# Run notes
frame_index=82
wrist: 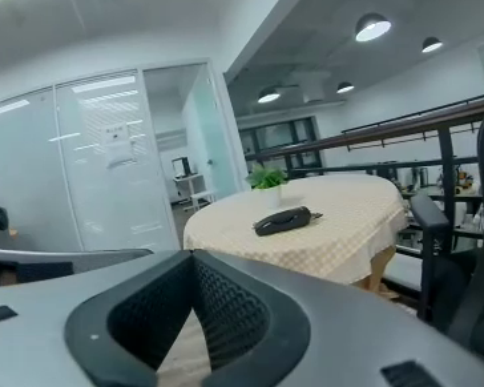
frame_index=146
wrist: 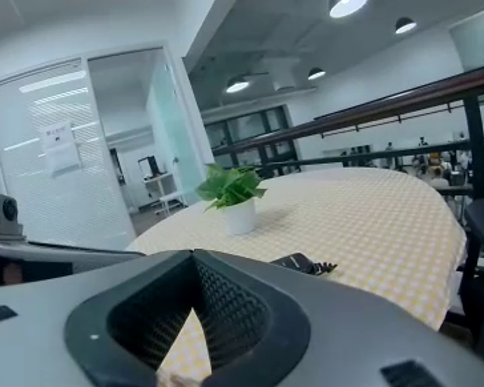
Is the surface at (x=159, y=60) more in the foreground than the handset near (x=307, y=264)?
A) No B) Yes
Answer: A
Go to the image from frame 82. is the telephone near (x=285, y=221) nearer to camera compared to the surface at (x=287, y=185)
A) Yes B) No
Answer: A
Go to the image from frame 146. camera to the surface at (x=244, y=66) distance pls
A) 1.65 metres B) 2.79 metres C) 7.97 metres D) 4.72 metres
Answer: D
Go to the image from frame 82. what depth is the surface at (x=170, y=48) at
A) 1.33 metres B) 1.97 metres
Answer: B
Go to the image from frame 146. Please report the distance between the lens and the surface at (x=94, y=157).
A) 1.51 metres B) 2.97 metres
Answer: A
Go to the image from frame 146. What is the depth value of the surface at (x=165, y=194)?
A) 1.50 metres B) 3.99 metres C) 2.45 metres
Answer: B
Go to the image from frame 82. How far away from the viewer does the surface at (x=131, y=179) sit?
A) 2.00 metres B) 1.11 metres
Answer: A
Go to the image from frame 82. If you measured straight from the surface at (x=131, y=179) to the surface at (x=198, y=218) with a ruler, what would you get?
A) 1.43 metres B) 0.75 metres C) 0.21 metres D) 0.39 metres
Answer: A
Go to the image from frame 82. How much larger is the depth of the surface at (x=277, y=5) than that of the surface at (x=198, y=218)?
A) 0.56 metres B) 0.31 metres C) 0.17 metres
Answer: C
